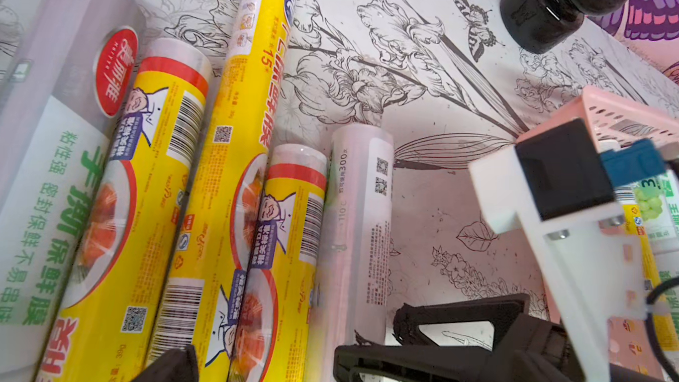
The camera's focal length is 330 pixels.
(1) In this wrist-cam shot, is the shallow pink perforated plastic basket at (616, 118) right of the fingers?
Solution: Yes.
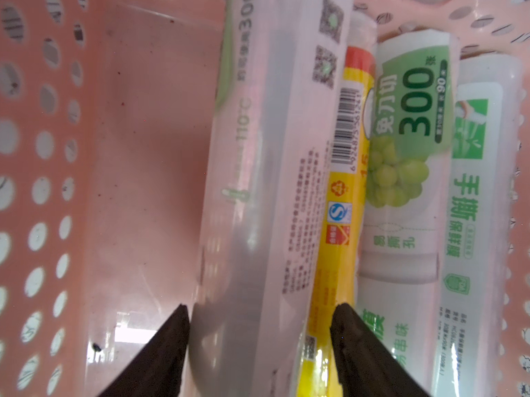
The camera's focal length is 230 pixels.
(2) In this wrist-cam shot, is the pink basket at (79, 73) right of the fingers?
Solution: No.
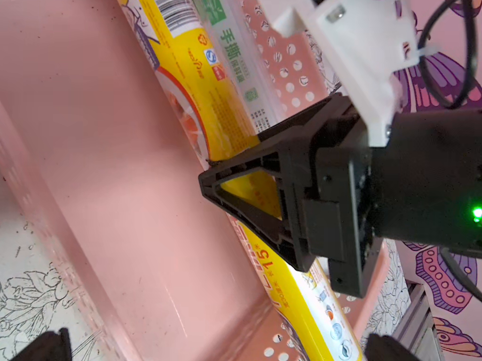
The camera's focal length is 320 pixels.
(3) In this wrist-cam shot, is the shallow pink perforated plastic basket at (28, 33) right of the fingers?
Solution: No.
